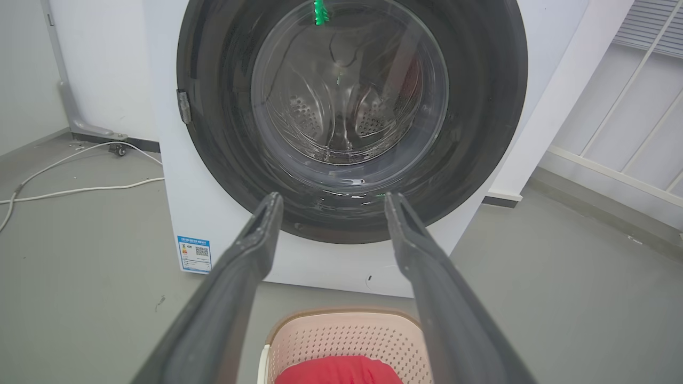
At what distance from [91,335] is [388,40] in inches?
30.15

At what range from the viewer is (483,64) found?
357 mm

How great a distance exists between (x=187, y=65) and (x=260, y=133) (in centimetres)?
13.8

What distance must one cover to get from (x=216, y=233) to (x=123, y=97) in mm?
802

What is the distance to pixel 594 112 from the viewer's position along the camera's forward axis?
1.378m

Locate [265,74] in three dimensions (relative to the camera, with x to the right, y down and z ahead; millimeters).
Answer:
(-116, -171, 407)

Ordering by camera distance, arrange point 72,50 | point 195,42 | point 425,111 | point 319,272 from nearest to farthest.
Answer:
point 195,42 < point 425,111 < point 319,272 < point 72,50

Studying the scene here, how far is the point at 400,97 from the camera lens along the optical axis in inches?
17.56

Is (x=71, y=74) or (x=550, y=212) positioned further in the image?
(x=550, y=212)

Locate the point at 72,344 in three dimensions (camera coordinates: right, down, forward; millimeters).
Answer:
(-509, 308, 463)

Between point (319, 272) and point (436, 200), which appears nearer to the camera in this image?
point (436, 200)

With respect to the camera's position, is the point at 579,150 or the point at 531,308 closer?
the point at 531,308

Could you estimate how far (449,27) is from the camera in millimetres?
341

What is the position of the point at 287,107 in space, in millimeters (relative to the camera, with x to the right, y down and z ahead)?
(-94, -135, 465)

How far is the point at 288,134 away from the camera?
481mm

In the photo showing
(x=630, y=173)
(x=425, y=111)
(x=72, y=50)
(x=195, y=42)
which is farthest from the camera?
(x=630, y=173)

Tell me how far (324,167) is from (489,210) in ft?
3.339

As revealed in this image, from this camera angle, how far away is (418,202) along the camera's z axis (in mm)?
465

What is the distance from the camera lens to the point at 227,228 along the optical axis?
1.793ft

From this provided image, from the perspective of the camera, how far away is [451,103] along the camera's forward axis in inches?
15.49

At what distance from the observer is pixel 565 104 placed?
3.312ft

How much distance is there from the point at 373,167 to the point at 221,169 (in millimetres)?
270

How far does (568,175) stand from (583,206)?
0.810 feet
